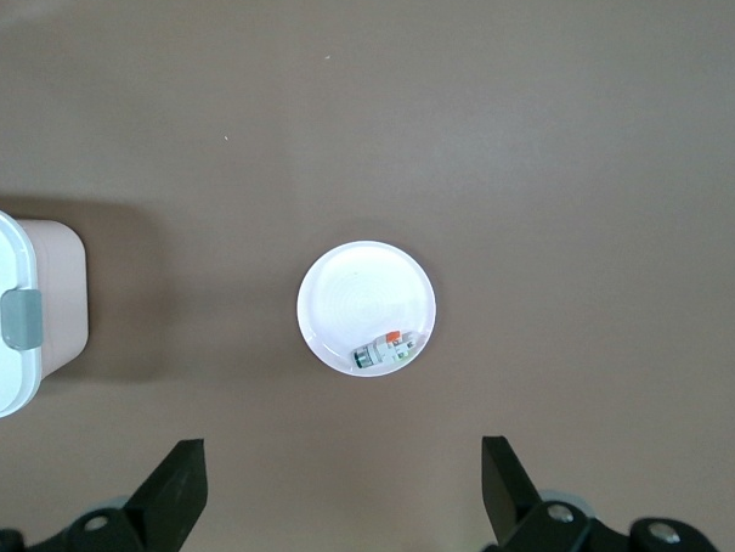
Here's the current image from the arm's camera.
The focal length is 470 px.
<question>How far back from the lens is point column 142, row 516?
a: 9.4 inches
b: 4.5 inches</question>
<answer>b</answer>
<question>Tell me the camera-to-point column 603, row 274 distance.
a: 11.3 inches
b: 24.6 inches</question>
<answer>b</answer>
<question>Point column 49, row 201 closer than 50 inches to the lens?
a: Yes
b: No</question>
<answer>a</answer>
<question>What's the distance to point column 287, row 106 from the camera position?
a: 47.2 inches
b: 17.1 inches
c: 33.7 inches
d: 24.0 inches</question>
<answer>d</answer>
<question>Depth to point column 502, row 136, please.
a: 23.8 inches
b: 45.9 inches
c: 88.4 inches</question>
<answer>a</answer>
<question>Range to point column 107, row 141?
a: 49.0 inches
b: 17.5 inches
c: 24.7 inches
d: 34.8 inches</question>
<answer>c</answer>
